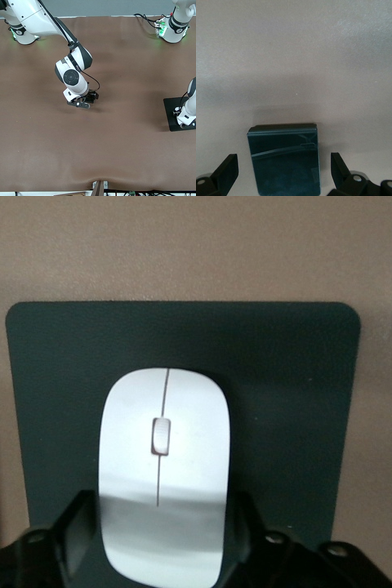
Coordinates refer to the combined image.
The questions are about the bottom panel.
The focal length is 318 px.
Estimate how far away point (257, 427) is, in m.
0.15
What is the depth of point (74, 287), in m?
0.14
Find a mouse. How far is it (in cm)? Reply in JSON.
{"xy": [164, 469], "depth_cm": 13.9}
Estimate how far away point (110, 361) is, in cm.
14.9
